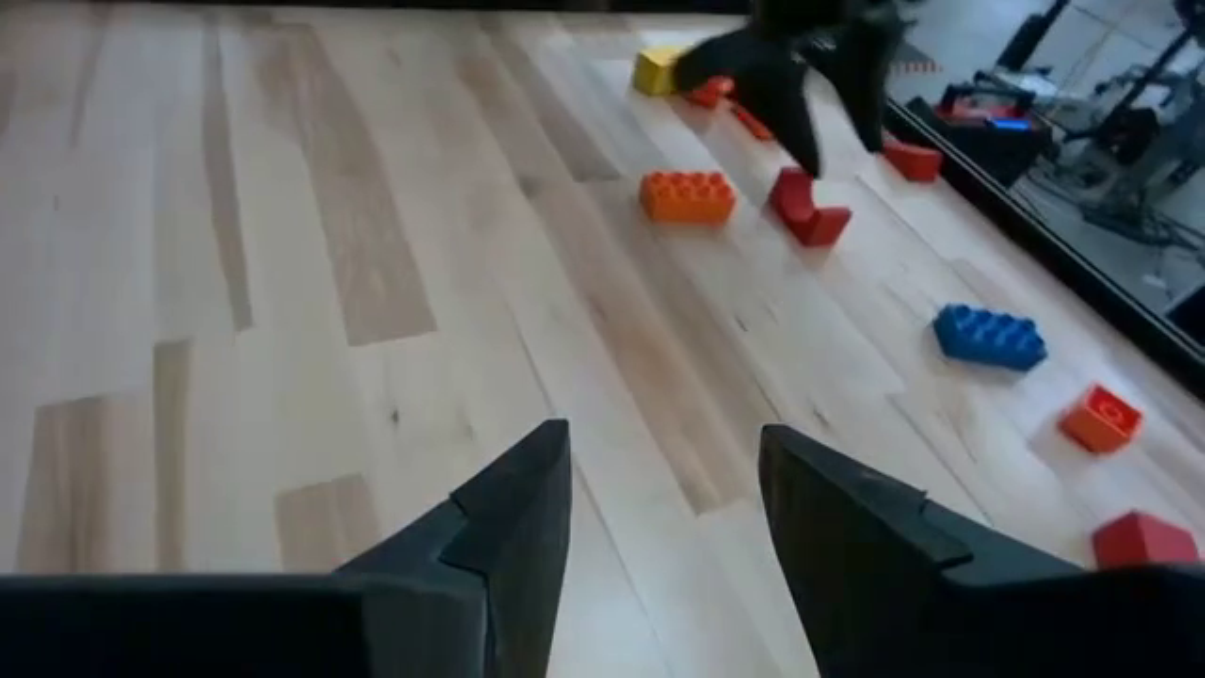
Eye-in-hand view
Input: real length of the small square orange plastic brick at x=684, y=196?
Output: 6.8 cm
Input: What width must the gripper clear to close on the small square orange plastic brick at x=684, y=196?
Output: 3.6 cm
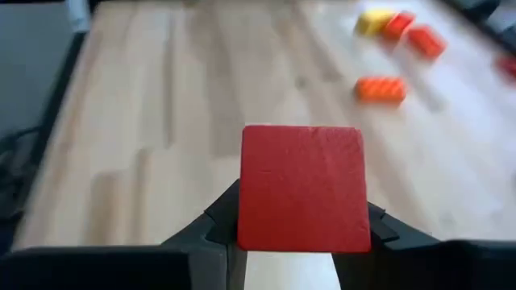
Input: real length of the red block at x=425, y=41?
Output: 7.1 cm
